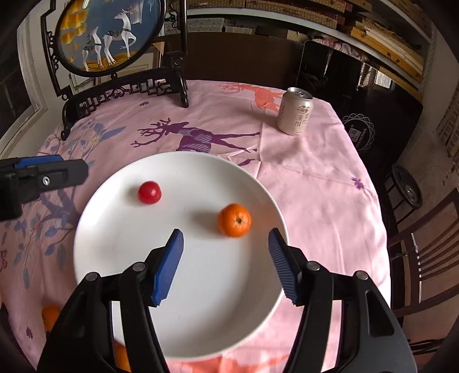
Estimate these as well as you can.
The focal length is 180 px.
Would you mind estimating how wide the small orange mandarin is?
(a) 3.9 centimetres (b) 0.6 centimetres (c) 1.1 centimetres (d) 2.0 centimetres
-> (a) 3.9 centimetres
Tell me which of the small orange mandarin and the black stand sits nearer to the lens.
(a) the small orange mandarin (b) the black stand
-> (a) the small orange mandarin
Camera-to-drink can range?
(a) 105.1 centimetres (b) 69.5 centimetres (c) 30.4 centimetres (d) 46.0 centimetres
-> (c) 30.4 centimetres
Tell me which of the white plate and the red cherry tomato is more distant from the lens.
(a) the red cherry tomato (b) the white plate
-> (a) the red cherry tomato
